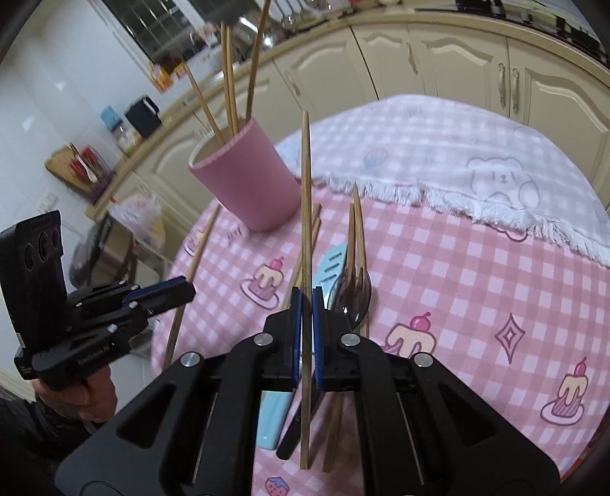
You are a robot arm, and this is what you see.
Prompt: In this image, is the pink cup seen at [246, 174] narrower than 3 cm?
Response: no

